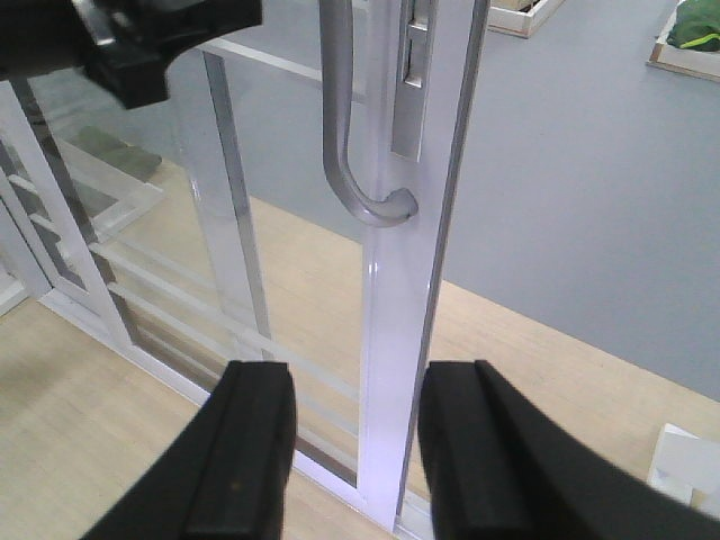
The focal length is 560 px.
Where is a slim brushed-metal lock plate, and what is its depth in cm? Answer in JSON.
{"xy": [416, 21], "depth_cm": 38.5}
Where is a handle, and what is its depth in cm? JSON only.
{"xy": [388, 213], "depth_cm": 48.3}
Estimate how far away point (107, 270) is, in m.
1.114
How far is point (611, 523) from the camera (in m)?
0.066
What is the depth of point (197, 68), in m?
0.556
